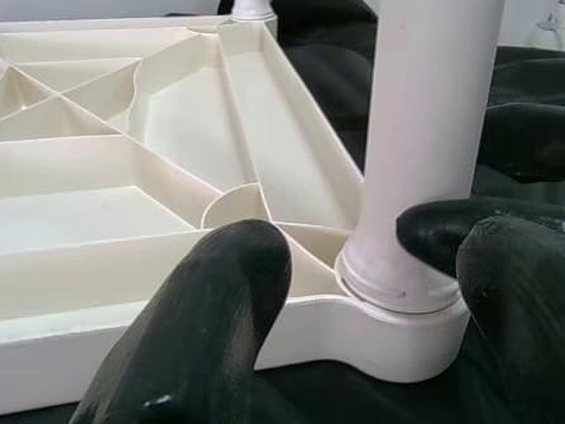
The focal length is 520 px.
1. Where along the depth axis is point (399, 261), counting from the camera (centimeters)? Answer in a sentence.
The z-distance from the camera to point (399, 261) is 15.2 cm.
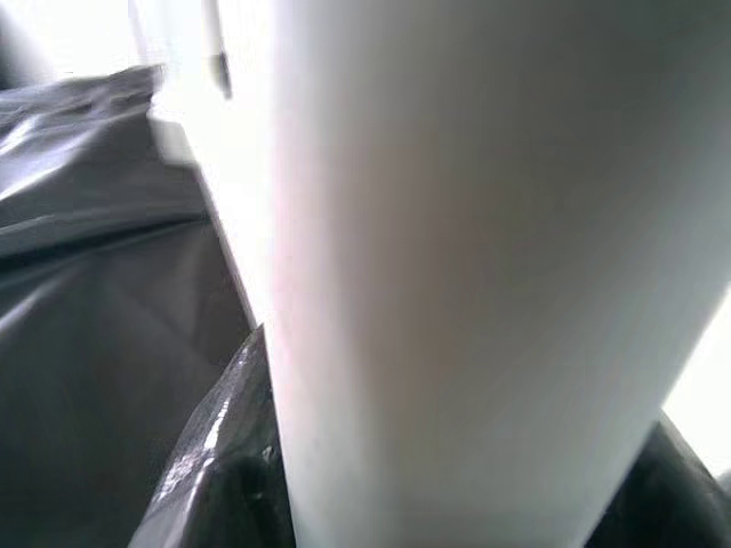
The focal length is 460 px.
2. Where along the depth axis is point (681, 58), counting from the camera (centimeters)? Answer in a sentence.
The z-distance from the camera to point (681, 58) is 3.8 cm.
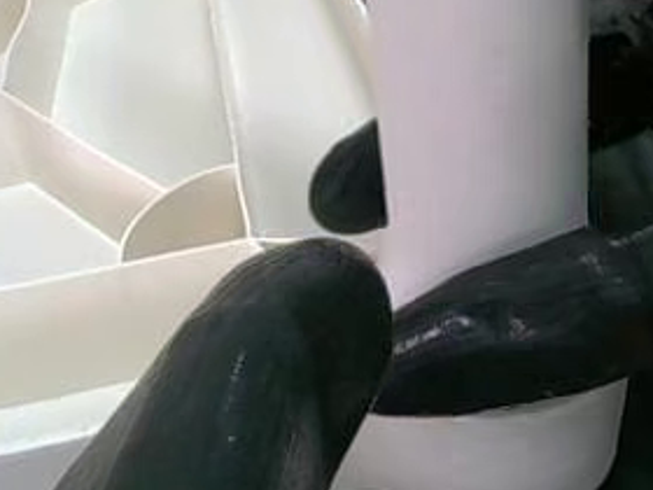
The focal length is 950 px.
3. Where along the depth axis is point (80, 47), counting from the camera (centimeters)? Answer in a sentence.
The z-distance from the camera to point (80, 47) is 33.5 cm.
